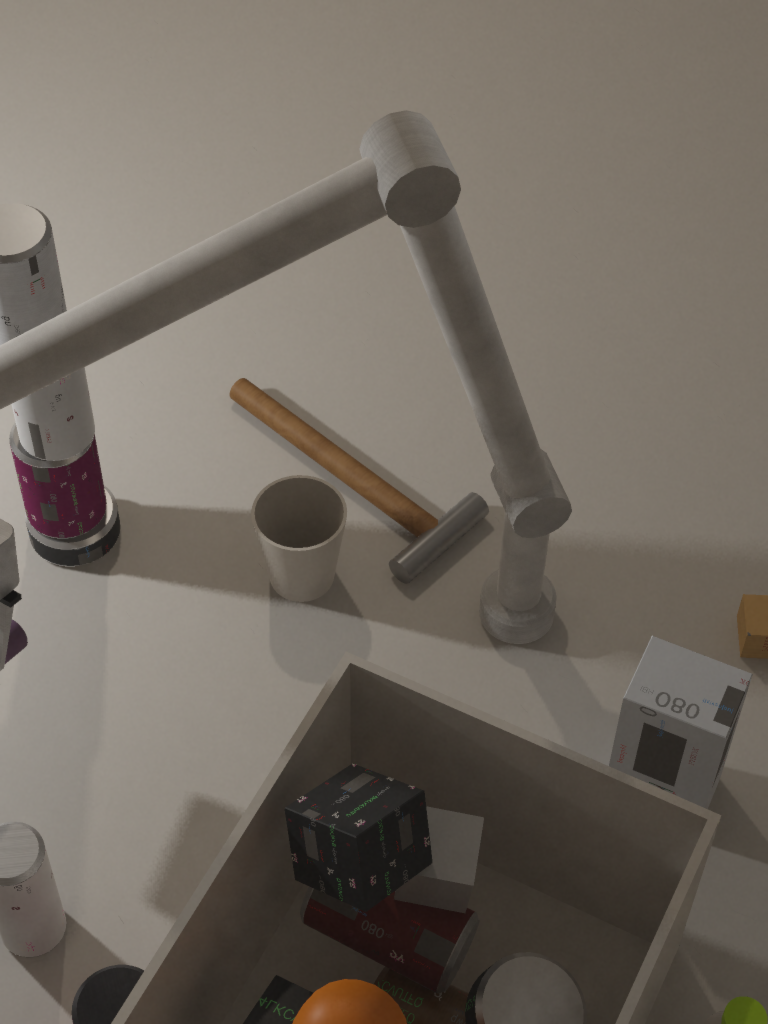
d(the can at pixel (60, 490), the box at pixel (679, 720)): 0.58 m
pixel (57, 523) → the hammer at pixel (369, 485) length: 0.29 m
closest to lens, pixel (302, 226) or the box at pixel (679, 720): pixel (302, 226)
